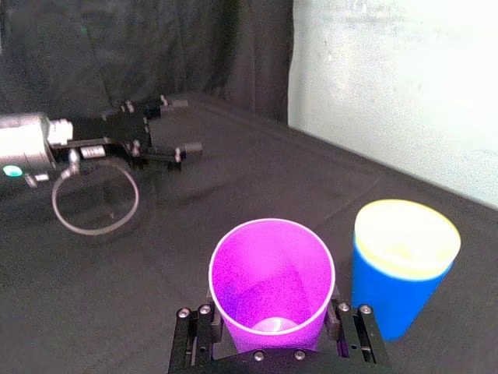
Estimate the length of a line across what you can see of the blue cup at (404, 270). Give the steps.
True span ≈ 6.0 cm
Endpoints: (353, 235), (433, 291)
Span in pixels = √((433 − 353)² + (291 − 235)²) = 98 px
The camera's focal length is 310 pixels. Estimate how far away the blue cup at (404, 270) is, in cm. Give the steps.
Distance from the camera = focal length × true span ÷ span in pixels = 310 × 6.0 ÷ 98 = 19.0 cm
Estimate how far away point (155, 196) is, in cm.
41.1
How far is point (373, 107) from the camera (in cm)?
72.9
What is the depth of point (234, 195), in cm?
40.7
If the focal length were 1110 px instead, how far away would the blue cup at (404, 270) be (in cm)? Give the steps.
Distance from the camera = focal length × true span ÷ span in pixels = 1110 × 6.0 ÷ 98 = 68.0 cm
